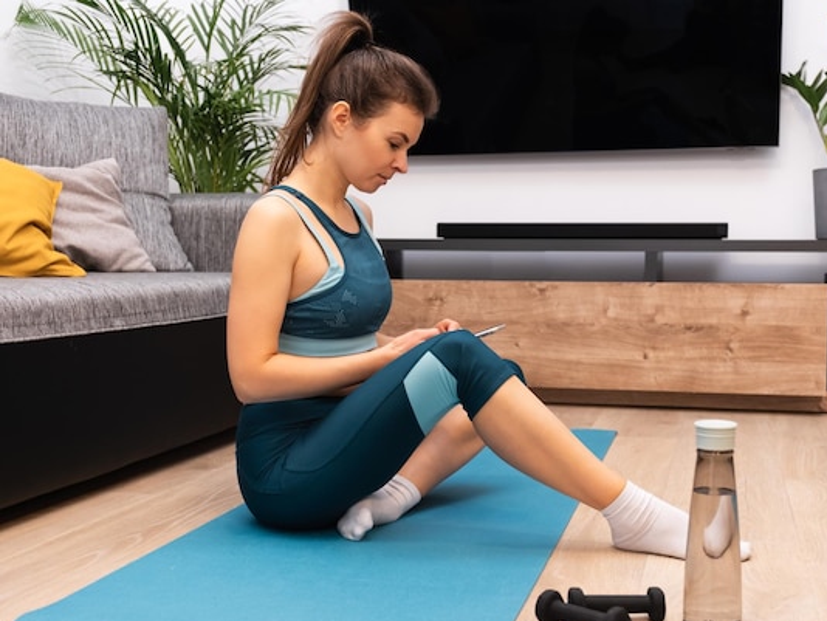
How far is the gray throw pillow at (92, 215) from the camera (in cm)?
269.9
